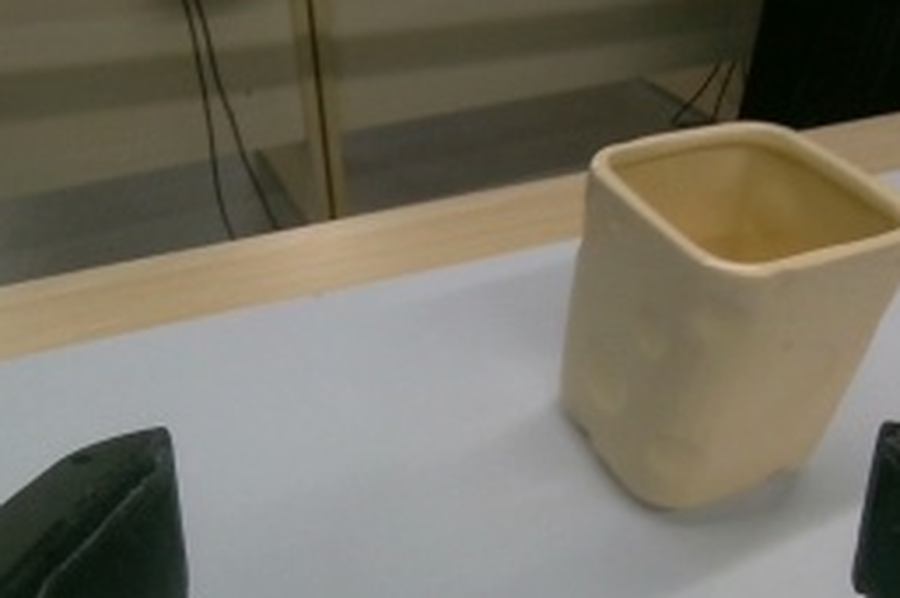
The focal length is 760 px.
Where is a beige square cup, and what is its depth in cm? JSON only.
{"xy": [730, 365], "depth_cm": 22.4}
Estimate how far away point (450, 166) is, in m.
1.80
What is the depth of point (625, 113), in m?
2.02
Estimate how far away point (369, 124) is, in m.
1.50
